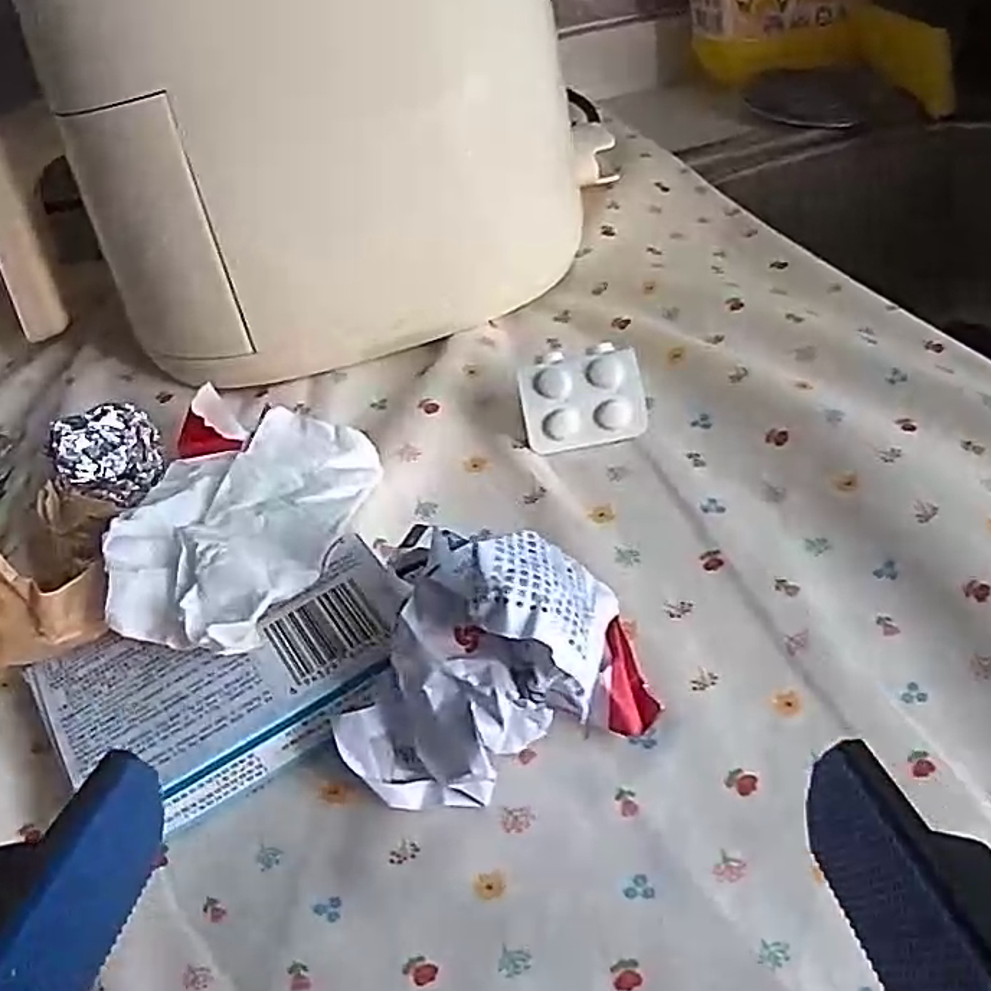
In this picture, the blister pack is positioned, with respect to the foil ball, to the right.
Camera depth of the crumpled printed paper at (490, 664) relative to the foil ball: closer.
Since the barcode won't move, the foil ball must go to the right in the image to meet it.
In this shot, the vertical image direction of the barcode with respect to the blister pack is down.
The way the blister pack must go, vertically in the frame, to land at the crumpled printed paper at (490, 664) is down.
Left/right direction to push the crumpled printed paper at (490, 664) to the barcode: left.
